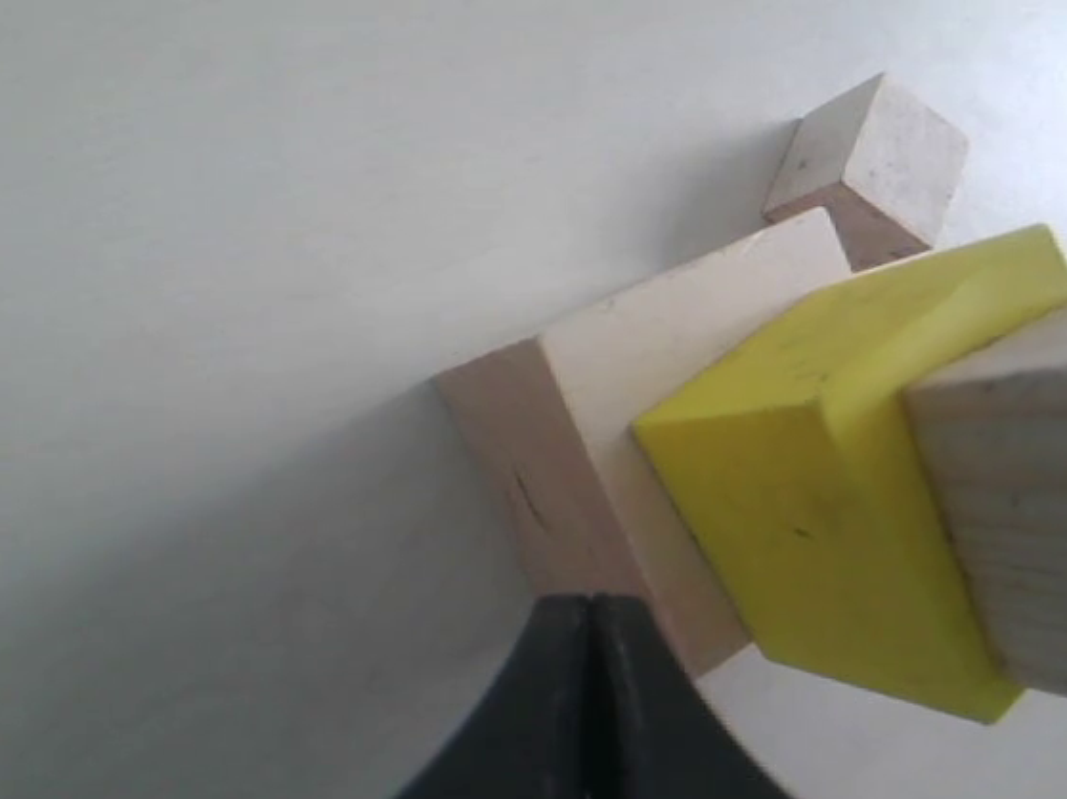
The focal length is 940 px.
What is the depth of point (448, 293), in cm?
26.1
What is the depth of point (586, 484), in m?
0.20
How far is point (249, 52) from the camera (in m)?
0.24
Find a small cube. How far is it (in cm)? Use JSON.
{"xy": [874, 157], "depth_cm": 27.6}
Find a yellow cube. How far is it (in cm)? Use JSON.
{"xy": [786, 459], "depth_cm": 15.0}
